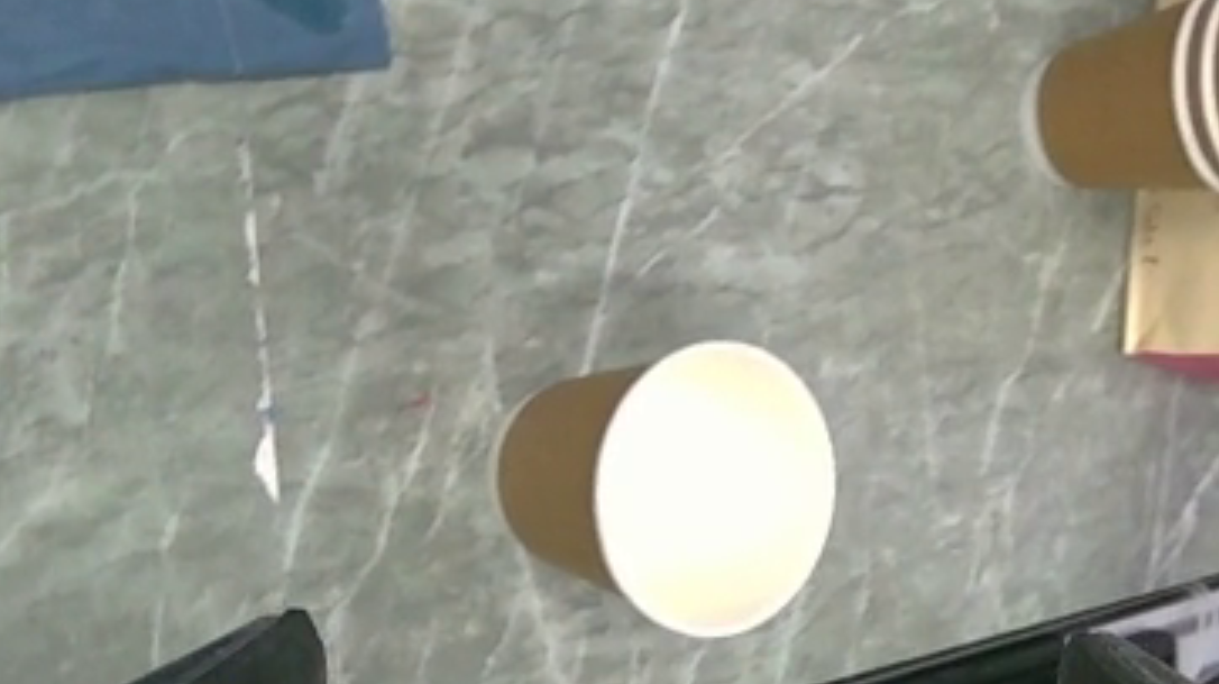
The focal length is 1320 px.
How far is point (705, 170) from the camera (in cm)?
49.7
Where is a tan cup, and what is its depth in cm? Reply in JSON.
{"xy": [668, 483], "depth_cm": 38.5}
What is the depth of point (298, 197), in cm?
40.2
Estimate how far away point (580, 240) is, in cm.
46.5
